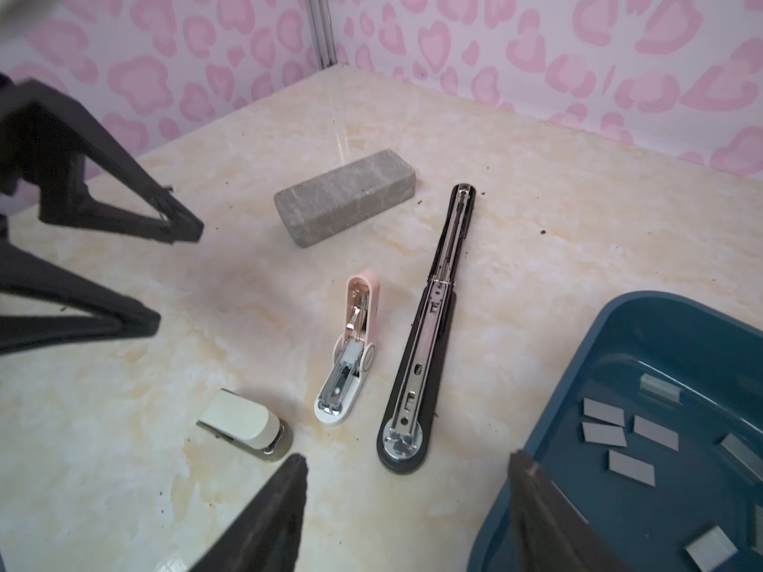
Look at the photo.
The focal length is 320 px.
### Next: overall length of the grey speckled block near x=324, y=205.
Taking its longest dimension, the grey speckled block near x=324, y=205 measures about 16.0 cm.

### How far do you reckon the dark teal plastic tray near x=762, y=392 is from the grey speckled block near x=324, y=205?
The grey speckled block near x=324, y=205 lies at a distance from the dark teal plastic tray near x=762, y=392 of about 38.4 cm.

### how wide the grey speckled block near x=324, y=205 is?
The span of the grey speckled block near x=324, y=205 from edge to edge is 6.8 cm.

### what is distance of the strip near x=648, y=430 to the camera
The camera depth at the strip near x=648, y=430 is 22.4 cm.

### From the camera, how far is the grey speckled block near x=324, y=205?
The estimated depth of the grey speckled block near x=324, y=205 from the camera is 35.0 cm.

